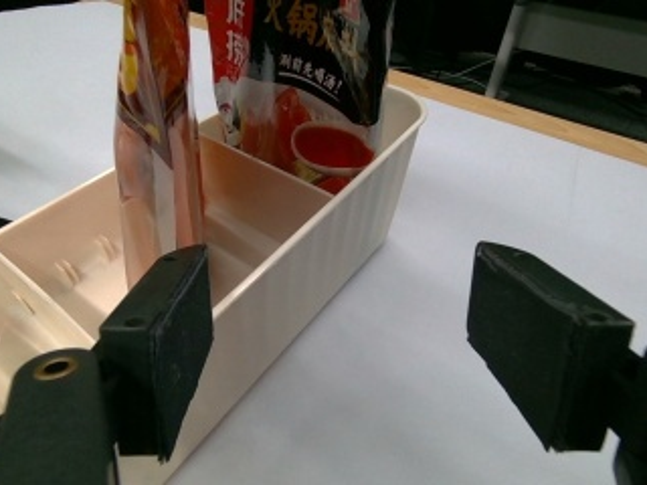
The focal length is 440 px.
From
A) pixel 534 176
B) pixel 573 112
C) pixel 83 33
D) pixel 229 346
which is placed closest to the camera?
pixel 229 346

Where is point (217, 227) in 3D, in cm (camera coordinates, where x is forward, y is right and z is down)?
(28.3, -6.9, -1.0)

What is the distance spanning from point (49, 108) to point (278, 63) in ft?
0.94

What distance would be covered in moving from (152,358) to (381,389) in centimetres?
17.2

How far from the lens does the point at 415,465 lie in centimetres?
19.5

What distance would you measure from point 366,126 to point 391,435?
0.460ft

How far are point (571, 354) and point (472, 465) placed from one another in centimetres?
15.3

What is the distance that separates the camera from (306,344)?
233 millimetres

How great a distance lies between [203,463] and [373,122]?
6.49 inches

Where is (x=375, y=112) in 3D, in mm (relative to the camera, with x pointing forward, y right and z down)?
(182, 21, -54)

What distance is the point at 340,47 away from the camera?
18.6cm

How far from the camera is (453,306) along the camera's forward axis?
257 mm

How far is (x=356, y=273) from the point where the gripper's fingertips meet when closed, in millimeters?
157

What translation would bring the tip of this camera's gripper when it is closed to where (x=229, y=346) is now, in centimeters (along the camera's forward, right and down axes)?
(4.7, -3.8, 3.2)

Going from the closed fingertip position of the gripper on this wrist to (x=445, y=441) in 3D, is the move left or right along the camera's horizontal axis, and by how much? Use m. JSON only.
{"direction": "right", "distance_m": 0.052}

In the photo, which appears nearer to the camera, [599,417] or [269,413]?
[599,417]

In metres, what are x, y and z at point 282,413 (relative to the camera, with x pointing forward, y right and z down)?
(0.207, -0.020, 0.081)

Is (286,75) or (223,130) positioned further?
(223,130)

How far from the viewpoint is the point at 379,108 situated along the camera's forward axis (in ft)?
0.60

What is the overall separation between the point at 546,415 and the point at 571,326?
18 millimetres

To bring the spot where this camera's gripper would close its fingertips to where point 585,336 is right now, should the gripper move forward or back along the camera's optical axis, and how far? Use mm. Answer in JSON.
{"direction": "back", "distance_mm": 44}

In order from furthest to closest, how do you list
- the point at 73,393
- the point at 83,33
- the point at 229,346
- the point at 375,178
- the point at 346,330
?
the point at 83,33, the point at 346,330, the point at 375,178, the point at 229,346, the point at 73,393

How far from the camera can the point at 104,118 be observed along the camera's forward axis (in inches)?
15.04

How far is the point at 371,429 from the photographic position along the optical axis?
0.672ft

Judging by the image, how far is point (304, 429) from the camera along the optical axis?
203 millimetres

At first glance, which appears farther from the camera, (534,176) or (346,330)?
(534,176)

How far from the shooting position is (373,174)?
0.20 m
